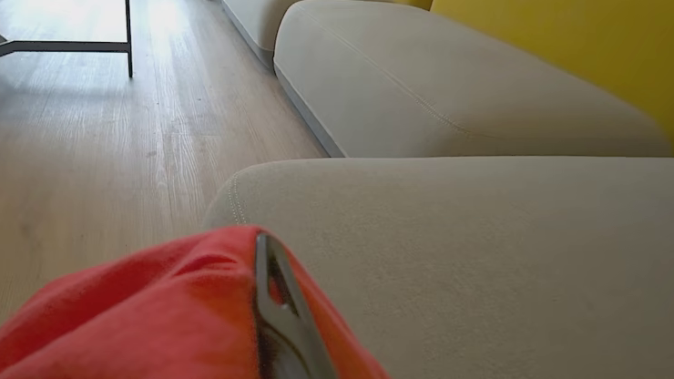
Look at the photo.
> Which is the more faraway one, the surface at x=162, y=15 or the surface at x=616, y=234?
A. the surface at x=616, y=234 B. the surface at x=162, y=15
B
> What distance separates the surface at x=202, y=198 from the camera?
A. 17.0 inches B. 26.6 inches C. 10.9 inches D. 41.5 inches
D
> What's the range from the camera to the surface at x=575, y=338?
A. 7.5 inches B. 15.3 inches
B
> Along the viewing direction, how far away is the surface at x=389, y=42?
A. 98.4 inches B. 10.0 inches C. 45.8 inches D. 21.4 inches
C
